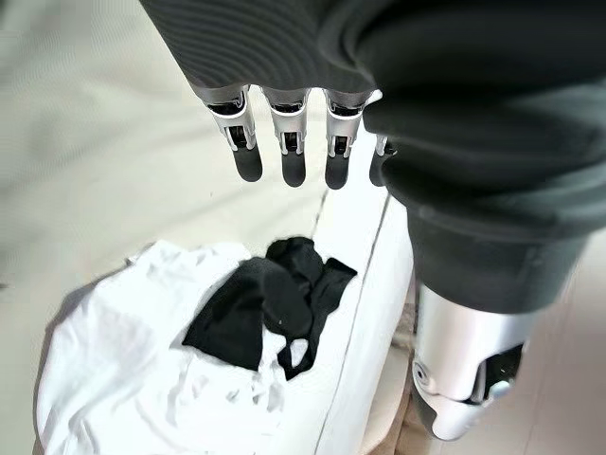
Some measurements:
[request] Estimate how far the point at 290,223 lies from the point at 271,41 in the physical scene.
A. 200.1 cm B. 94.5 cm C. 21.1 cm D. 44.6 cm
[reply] D. 44.6 cm
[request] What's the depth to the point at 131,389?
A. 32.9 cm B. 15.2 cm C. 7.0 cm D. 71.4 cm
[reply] A. 32.9 cm
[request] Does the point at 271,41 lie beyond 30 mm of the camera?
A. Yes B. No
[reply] A. Yes
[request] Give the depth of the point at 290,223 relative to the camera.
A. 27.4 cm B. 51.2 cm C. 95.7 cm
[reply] B. 51.2 cm
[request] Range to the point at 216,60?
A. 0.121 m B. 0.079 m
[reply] B. 0.079 m
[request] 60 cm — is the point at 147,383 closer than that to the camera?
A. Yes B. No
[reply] A. Yes
